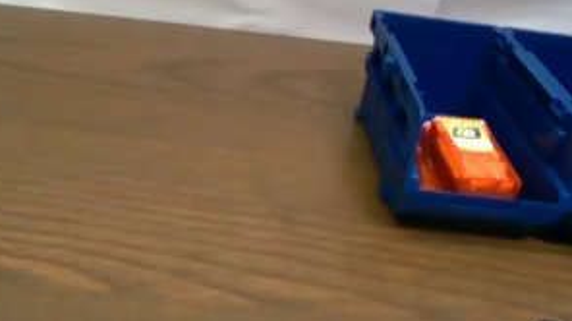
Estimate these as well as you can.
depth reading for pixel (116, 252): 0.338 m
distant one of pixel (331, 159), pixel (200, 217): Pixel (331, 159)
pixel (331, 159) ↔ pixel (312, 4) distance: 0.220 m
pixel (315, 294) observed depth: 0.343 m
